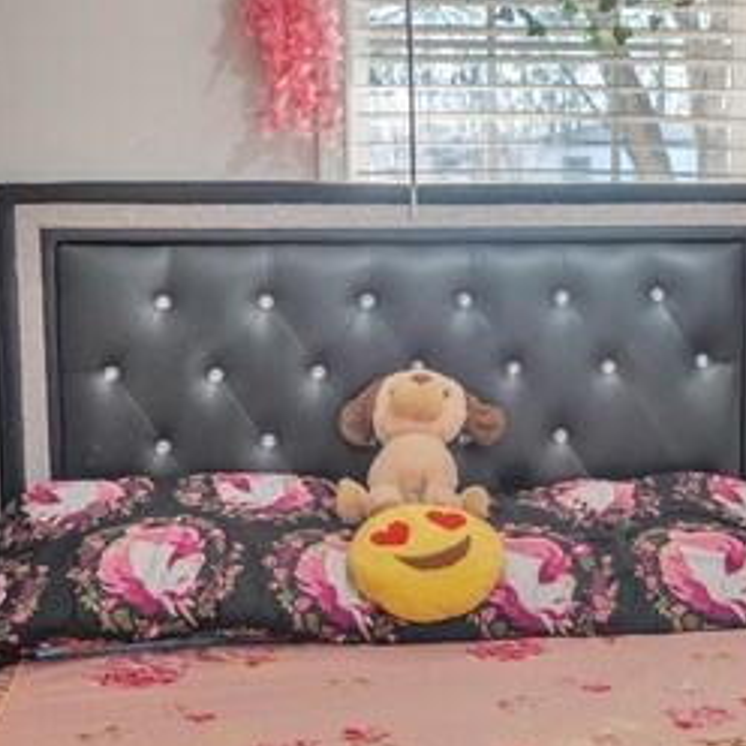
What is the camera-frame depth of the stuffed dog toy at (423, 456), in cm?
326.4
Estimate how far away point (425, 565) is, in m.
2.955
